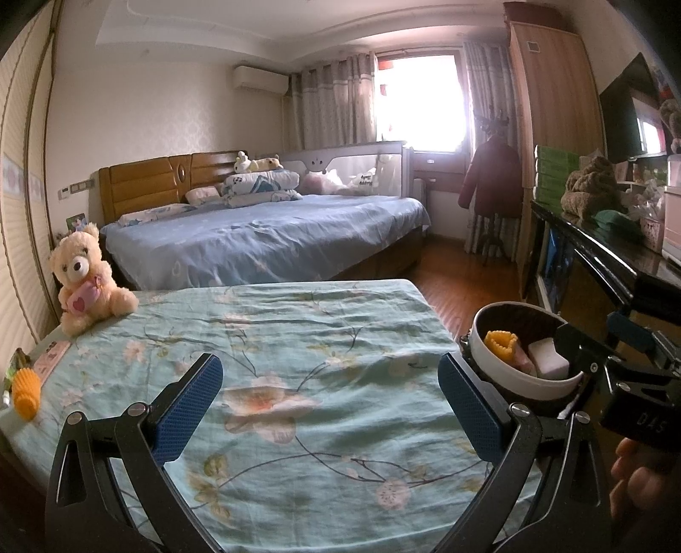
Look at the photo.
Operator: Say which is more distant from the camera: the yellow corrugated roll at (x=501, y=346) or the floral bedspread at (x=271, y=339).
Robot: the floral bedspread
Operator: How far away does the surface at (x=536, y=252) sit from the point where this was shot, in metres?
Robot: 1.001 m
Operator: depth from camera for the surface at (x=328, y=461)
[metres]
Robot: 0.192 m
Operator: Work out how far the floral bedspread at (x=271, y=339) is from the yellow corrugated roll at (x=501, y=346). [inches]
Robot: 12.8 in
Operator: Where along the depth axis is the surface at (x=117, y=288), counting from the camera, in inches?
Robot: 17.2 in
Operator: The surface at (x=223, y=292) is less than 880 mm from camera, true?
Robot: yes
